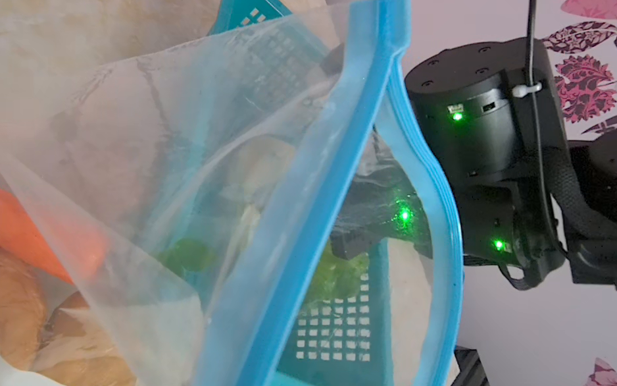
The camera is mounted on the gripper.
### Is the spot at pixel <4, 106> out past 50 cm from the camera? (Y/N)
N

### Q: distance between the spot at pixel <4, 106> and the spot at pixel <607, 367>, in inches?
33.2 in

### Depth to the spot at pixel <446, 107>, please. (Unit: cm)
26.1 cm

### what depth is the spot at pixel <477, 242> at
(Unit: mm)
303 mm

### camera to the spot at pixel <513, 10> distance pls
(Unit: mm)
727 mm

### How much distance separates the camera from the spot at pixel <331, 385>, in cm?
43.1 cm

